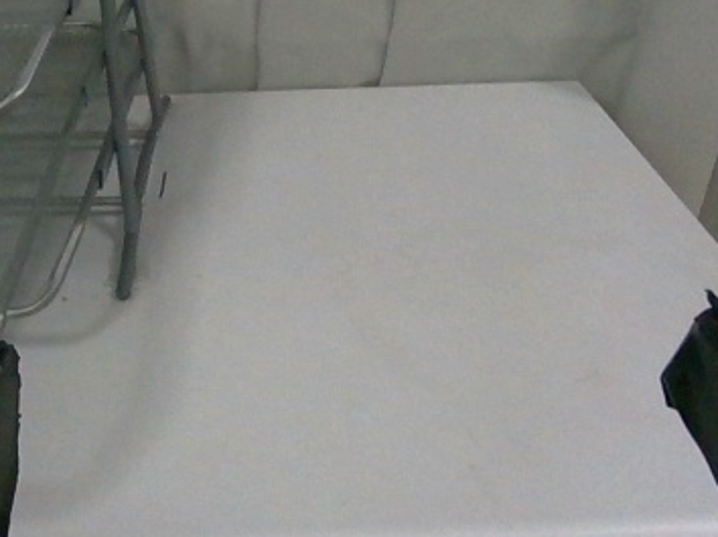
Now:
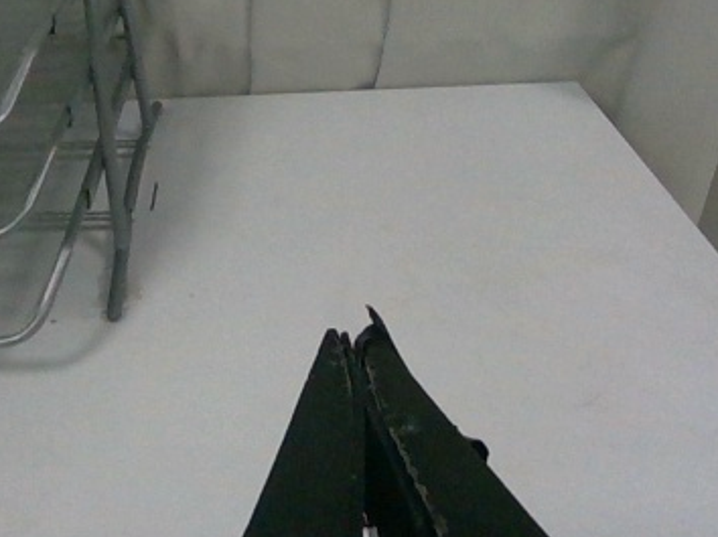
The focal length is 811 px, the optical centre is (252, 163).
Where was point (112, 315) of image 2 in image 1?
[122, 293]
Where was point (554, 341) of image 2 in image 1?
[553, 322]
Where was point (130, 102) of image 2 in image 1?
[140, 96]
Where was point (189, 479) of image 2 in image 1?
[196, 445]
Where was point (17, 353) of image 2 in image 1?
[28, 326]
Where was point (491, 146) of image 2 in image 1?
[494, 140]
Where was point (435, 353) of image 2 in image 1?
[436, 332]
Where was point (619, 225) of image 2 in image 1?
[618, 215]
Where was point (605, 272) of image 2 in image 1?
[604, 258]
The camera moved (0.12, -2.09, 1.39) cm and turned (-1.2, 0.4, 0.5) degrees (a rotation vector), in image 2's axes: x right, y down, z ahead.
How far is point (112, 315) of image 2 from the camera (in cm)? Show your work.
Same point in image 1: (122, 293)
Lens distortion: small
Corrected for the turn = (122, 293) rotated by (1.2, -0.4, -0.5) degrees = (118, 277)
Disparity in y = 277 - 315 = -38 px
Pixels from centre = 277 - 163 = 114 px
Depth = (focal length × move down - pixels from centre × move ahead) / disparity = (811 × (-2.09) - 114 × 1.39) / (-38) = (-1694.99 - 158.46) / (-38) = -1853.45 / (-38) = 48.8 cm
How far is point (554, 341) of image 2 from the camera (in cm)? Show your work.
Same point in image 1: (553, 322)
Lens distortion: small
Corrected for the turn = (553, 322) rotated by (1.2, -0.4, -0.5) degrees = (547, 301)
Disparity in y = 301 - 341 = -40 px
Pixels from centre = 301 - 163 = 138 px
Depth = (focal length × move down - pixels from centre × move ahead) / disparity = (811 × (-2.09) - 138 × 1.39) / (-40) = (-1694.99 - 191.82) / (-40) = -1886.81 / (-40) = 47.2 cm
